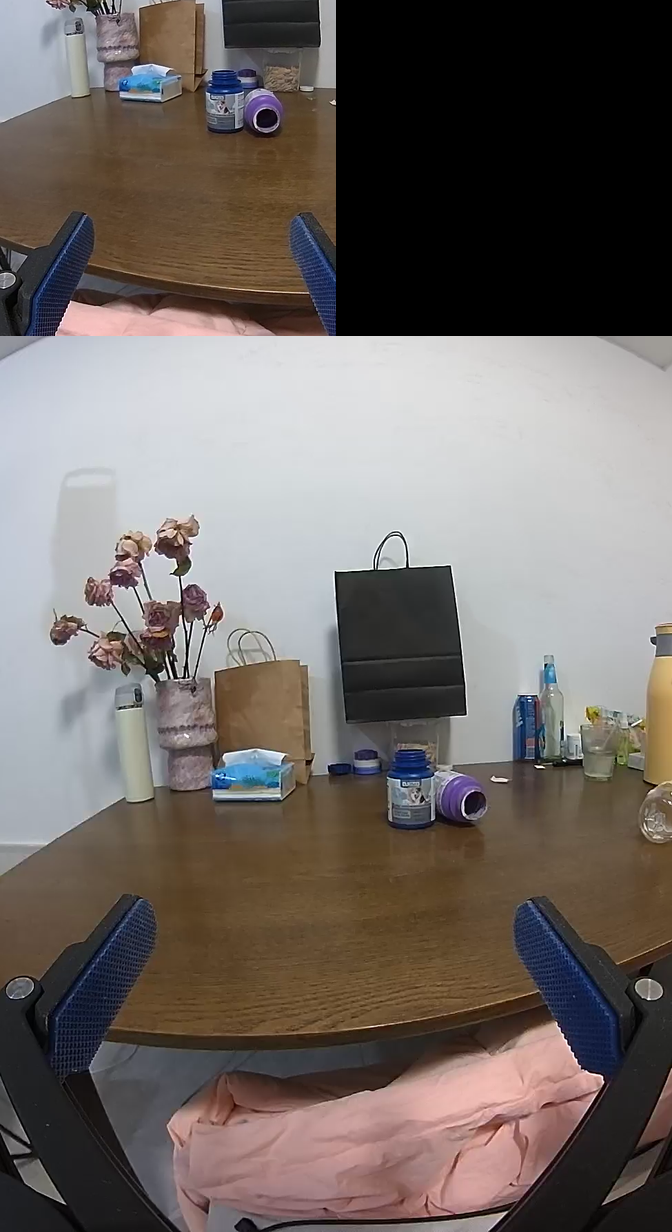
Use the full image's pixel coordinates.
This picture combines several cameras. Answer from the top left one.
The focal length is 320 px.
Hey, how wide's the purple bottle located at (263, 113)? Roughly is fine.
=> 61 mm.
Which one is less deep in the scene, the purple bottle located at (263, 113) or the round wooden table located at (176, 192)?
=> The round wooden table.
Does the dark blue jar located at (224, 102) fit in 30 mm of space side to side?
=> No.
